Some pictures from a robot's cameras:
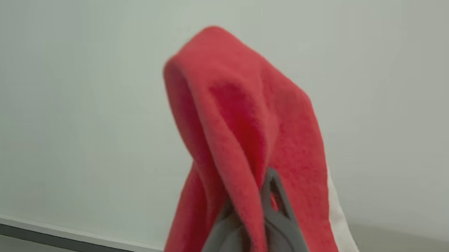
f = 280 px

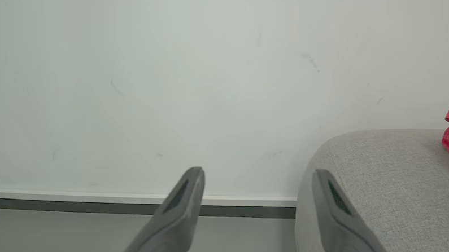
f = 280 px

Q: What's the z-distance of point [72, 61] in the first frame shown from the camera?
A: 682 mm
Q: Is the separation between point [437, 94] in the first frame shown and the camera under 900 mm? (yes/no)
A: yes
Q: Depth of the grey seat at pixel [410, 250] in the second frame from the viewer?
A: 231 mm
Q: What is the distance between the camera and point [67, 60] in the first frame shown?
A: 683 mm
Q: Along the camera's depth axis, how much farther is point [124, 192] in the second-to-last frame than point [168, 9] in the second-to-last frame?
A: 113 mm
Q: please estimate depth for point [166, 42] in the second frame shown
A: 607 mm
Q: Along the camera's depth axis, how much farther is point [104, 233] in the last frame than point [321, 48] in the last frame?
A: 197 mm
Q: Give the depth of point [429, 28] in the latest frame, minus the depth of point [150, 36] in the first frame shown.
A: -132 mm
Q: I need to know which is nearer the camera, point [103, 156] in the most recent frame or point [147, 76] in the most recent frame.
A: point [147, 76] in the most recent frame
